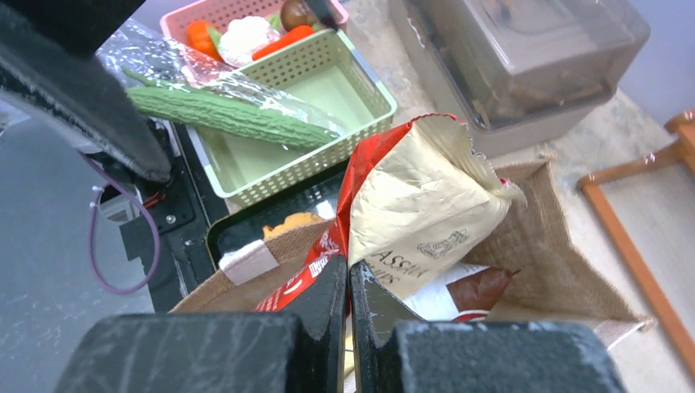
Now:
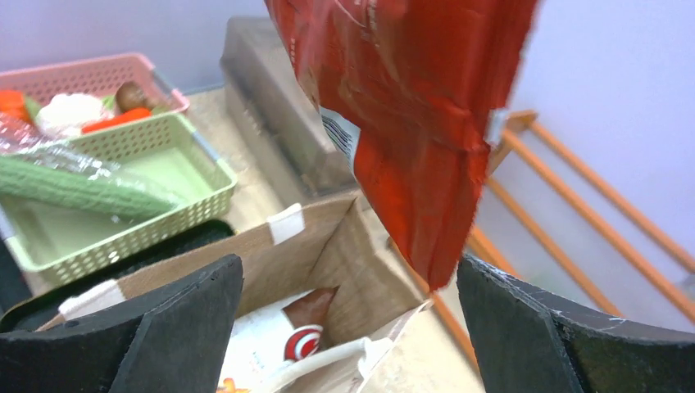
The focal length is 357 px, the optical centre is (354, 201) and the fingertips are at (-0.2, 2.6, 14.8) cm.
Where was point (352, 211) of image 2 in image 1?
[539, 176]
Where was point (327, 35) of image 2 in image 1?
out of view
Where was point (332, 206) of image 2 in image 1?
[514, 169]
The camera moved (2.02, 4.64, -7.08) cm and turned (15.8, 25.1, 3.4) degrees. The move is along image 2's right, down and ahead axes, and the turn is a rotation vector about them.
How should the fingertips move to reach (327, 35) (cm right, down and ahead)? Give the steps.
In image 1: out of view, so can't triangulate
Estimated depth ≈ 14.6 cm
Right of the camera = (x - centre x) · depth / focal length = (327 - 354) · 14.6 / 357 = -1.1 cm
Down from the camera = (y - centre y) · depth / focal length = (35 - 201) · 14.6 / 357 = -6.8 cm
From the fingertips = (right, down, depth) - fingertips = (-1.1, -6.8, 14.6) - (-0.2, 2.6, 14.8) = (-0.9, -9.4, -0.2) cm
If I closed now, would that point be between the fingertips? no
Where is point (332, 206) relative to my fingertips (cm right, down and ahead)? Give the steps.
In image 1: (514, 169)
Lens distortion: small
Corrected for the turn = (514, 169) rotated by (-15.8, -25.1, -3.4) degrees = (349, 264)
Shift in y = 264 - 206 = 58 px
Pixels from centre = 264 - 201 = 63 px
Depth = (focal length · move down - pixels from centre · move ahead) / shift = (357 · 4.64 - 63 · (-7.08)) / 58 = (1656.48 - (-446.04)) / 58 = 2102.52 / 58 = 36.3 cm
Right of the camera = (x - centre x) · depth / focal length = (332 - 354) · 36.3 / 357 = -2.2 cm
Down from the camera = (y - centre y) · depth / focal length = (206 - 201) · 36.3 / 357 = 0.5 cm
From the fingertips = (right, down, depth) - fingertips = (-2.2, 0.5, 36.3) - (-0.2, 2.6, 14.8) = (-2.0, -2.1, 21.5) cm
If I closed now, would that point be between the fingertips? no
